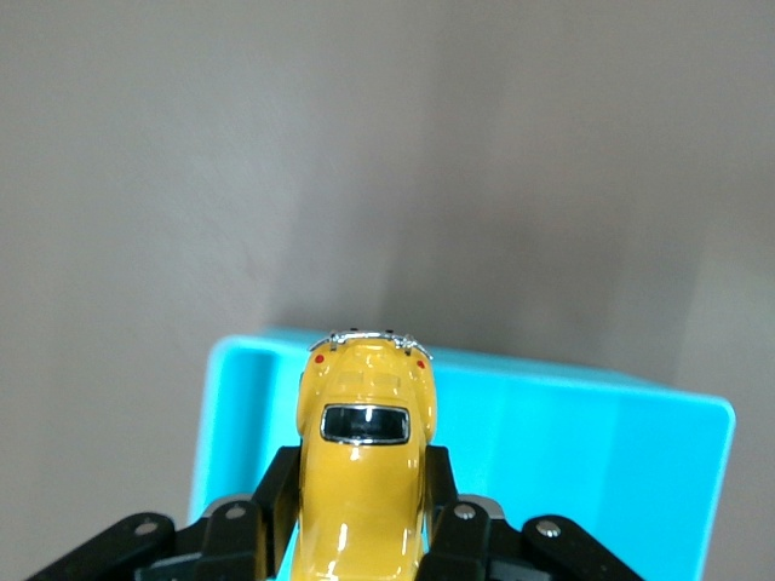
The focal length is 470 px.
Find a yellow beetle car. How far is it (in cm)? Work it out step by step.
Position in the image: (363, 466)
Edge pixels: (300, 455), (426, 460)
Apparent size = √((426 − 300)² + (460 − 455)²) = 126 px
True size ≈ 3.9 cm
Distance = focal length × true size ÷ apparent size = 470 × 3.9 ÷ 126 = 14.5 cm
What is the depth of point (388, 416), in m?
0.141
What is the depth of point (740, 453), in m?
0.412
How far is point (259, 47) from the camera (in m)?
0.324
